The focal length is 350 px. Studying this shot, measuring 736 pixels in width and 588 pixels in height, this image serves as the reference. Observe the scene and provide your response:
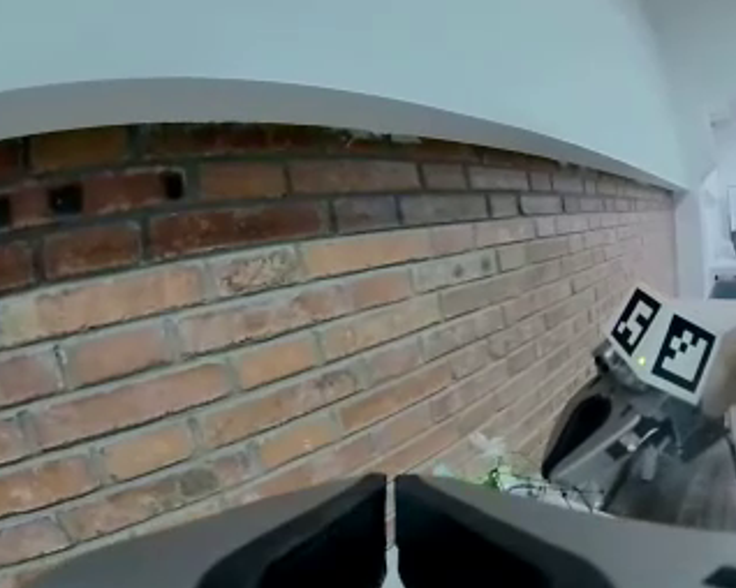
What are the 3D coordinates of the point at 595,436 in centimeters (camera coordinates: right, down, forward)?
(20.1, 12.5, 26.0)

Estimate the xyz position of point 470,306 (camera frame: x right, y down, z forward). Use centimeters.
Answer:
(20.1, 2.4, 66.2)

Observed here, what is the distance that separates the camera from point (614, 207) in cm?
118.1

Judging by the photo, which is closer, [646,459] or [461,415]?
[646,459]

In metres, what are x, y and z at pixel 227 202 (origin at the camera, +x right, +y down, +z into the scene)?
(-0.173, -0.114, 0.410)

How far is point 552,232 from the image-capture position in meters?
0.859

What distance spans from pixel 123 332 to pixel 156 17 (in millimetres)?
313

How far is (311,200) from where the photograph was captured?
1.554 ft

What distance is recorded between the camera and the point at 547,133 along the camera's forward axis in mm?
581

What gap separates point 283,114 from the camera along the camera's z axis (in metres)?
0.374

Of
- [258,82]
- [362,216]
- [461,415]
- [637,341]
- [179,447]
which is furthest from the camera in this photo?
[461,415]

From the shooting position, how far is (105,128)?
32.4cm

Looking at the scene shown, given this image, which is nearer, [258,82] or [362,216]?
[258,82]

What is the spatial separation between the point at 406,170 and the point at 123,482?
0.603 metres

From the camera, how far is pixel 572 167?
954mm

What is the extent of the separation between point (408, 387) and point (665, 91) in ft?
8.356

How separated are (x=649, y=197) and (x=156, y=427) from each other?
2.260m

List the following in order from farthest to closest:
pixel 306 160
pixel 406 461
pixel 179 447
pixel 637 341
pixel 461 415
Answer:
pixel 461 415 > pixel 406 461 > pixel 306 160 > pixel 179 447 > pixel 637 341

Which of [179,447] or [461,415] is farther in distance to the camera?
[461,415]

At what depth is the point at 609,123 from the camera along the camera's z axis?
819 millimetres

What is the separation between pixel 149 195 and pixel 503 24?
633 mm

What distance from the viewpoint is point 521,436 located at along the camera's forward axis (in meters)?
0.775

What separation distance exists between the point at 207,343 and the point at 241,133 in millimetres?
269
